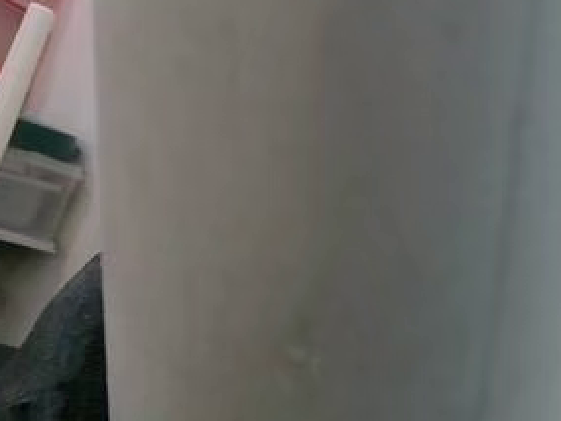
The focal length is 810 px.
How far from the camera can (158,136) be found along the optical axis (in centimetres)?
6.2

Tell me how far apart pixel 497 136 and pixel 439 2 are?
0.010m

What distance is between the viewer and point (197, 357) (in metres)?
0.063

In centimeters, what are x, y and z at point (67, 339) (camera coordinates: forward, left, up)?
(7.4, 1.9, -1.2)

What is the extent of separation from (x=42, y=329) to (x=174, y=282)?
0.023 m

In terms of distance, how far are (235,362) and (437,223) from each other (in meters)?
0.019

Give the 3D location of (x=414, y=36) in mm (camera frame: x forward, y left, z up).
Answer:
(54, -9, 11)

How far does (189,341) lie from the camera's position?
64mm

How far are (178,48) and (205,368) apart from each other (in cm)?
2.4

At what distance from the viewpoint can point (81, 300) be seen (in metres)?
0.082

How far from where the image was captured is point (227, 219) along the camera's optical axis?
0.197ft

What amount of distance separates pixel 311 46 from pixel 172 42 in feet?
0.035

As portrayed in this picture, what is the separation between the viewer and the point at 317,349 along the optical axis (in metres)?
0.060

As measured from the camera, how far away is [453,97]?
0.055 m

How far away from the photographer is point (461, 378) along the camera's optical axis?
0.202 feet

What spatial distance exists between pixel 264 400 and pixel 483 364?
1.6cm

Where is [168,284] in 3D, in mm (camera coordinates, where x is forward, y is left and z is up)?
(64, 9, -6)

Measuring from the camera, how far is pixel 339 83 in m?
0.055
